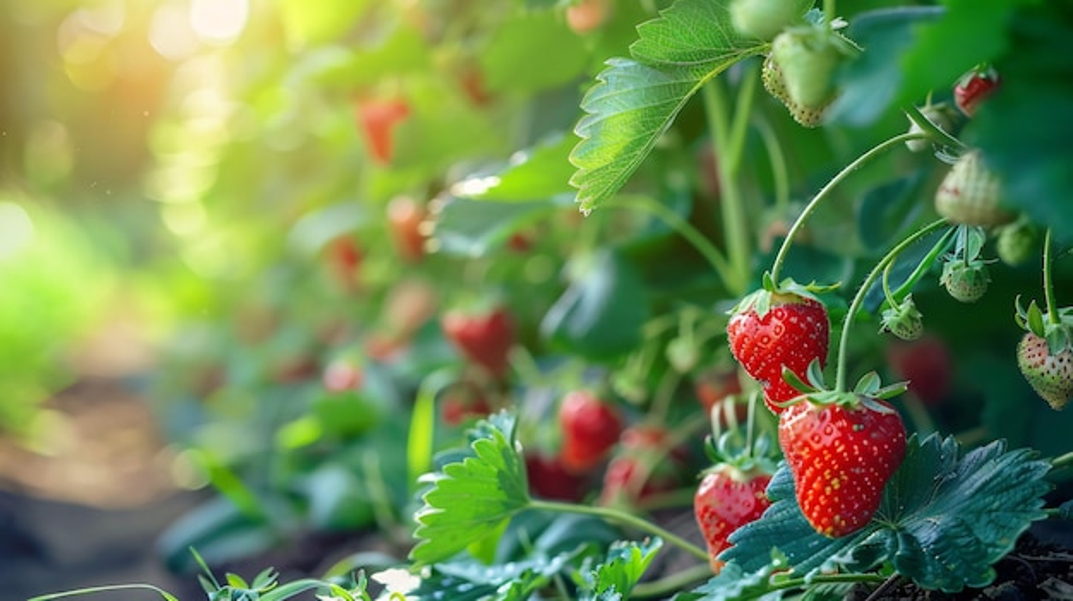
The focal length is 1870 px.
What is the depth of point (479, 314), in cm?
84.7
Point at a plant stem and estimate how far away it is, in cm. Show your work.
Pixel: (729, 177)
Opposite edges: (717, 79), (739, 293)
Size in pixels = √((739 − 717)² + (293 − 79)²) = 215 px
Actual size ≈ 7.7 cm
Depth = focal length × actual size ÷ size in pixels = 1870 × 7.7 ÷ 215 = 67.0 cm
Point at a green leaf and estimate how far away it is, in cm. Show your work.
Pixel: (472, 493)
Opposite edges: (420, 562), (513, 418)
Size in pixels = √((513 − 420)² + (562 − 418)²) = 171 px
Actual size ≈ 5.0 cm
Depth = focal length × actual size ÷ size in pixels = 1870 × 5.0 ÷ 171 = 54.7 cm
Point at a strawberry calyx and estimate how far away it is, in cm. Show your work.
Pixel: (779, 295)
Opposite edges: (727, 312), (839, 285)
Size in pixels = √((839 − 727)² + (312 − 285)²) = 115 px
Actual size ≈ 3.0 cm
Depth = focal length × actual size ÷ size in pixels = 1870 × 3.0 ÷ 115 = 48.8 cm
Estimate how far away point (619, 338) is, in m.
0.73
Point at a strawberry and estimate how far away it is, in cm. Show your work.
Pixel: (840, 458)
Opposite edges: (837, 536), (844, 392)
Size in pixels = √((844 − 837)² + (536 − 392)²) = 144 px
Actual size ≈ 3.6 cm
Depth = focal length × actual size ÷ size in pixels = 1870 × 3.6 ÷ 144 = 46.8 cm
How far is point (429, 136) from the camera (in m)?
0.87
